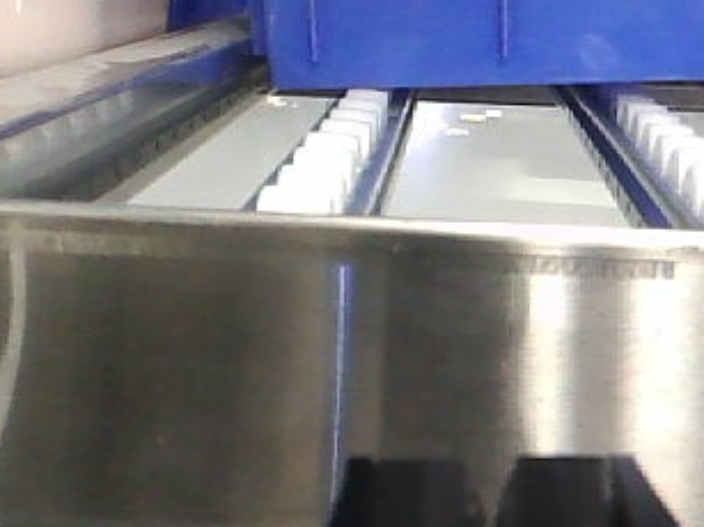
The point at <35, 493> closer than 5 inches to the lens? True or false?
False.

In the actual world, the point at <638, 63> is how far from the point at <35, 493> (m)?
0.437 meters.

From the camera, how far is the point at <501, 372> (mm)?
212 millimeters.

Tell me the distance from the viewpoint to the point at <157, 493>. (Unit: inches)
8.9 inches.

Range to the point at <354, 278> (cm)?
21.0 centimeters.

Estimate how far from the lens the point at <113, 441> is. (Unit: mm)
225 millimeters.

